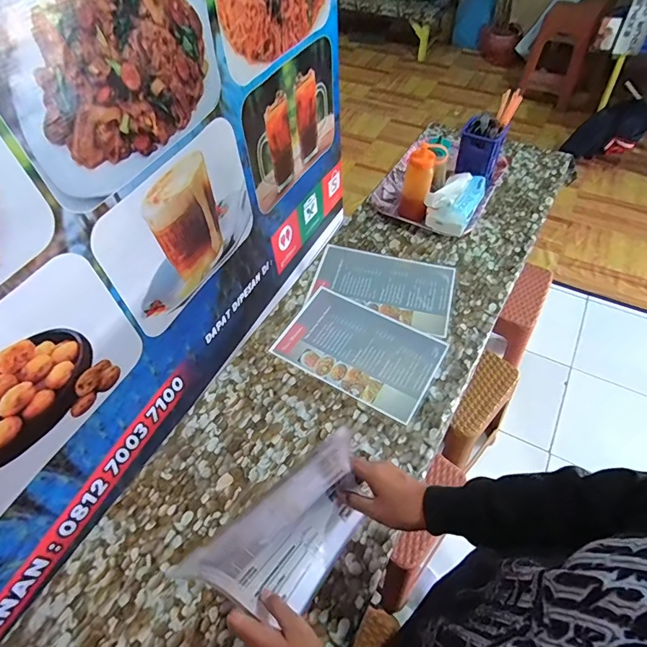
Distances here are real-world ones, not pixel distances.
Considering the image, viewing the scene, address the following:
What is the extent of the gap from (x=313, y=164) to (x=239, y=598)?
154.5 centimetres

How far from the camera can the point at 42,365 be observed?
928 millimetres

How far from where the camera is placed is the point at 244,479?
75.7 centimetres

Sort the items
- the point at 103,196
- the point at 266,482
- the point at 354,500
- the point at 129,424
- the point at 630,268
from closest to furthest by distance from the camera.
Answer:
the point at 354,500, the point at 266,482, the point at 103,196, the point at 129,424, the point at 630,268

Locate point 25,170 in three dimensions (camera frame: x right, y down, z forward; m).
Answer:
(-0.529, -0.273, 0.754)

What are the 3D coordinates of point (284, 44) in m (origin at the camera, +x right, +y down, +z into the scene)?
(-0.121, -0.856, 1.298)

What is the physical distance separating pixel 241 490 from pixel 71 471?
655 millimetres

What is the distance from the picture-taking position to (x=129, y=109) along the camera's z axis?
89.7 cm

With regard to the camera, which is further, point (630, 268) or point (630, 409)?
point (630, 268)

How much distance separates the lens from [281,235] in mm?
1722

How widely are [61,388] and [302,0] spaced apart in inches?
51.28

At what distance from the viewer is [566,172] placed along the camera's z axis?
50.11 inches

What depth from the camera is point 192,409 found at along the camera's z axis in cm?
83.5

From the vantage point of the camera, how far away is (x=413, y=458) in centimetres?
77.3

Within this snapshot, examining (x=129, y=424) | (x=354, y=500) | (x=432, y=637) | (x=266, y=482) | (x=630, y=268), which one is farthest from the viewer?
(x=630, y=268)

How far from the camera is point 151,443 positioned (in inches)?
55.23

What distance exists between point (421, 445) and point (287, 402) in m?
0.27

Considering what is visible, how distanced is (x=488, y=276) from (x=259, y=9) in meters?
0.95

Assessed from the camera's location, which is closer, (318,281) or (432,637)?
(432,637)

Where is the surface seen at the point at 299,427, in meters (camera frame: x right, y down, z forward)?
(-0.046, 0.201, 0.811)

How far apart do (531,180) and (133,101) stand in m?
1.06

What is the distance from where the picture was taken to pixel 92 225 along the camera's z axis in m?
0.91

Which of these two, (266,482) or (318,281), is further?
(318,281)
